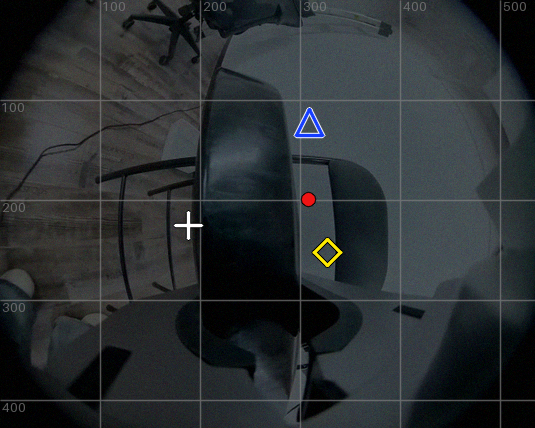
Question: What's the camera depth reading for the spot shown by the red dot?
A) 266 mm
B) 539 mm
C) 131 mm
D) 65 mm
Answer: B

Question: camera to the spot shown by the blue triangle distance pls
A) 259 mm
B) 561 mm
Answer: B

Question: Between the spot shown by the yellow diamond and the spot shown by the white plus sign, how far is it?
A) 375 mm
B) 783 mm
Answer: B

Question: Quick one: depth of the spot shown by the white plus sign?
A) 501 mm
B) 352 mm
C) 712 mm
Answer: C

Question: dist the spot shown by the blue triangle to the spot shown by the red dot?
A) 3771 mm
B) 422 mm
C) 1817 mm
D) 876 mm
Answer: B

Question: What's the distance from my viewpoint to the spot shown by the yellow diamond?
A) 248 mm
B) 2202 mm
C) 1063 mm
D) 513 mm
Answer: D

